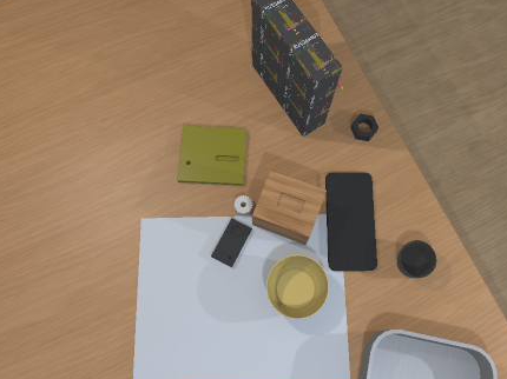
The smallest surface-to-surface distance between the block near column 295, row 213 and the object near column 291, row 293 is 2 centimeters.
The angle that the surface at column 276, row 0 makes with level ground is 0°.
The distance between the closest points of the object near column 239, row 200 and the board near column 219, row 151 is 2 centimeters.
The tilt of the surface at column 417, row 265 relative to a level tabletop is 1°.
